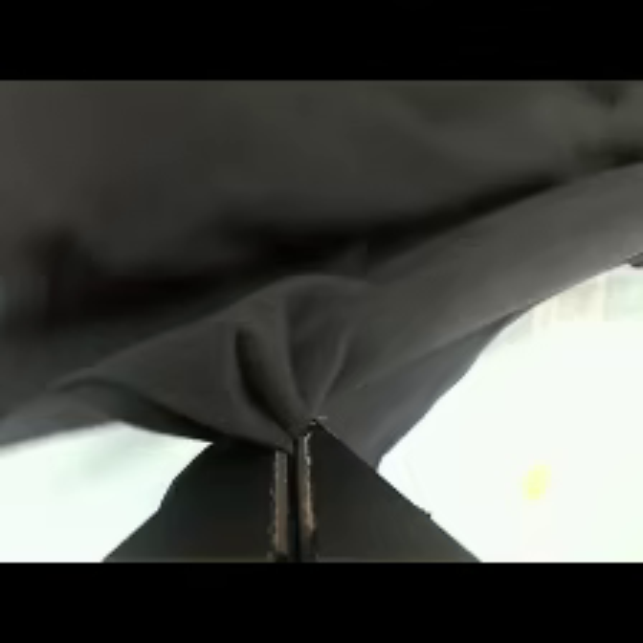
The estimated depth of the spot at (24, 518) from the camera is 23.9 cm.
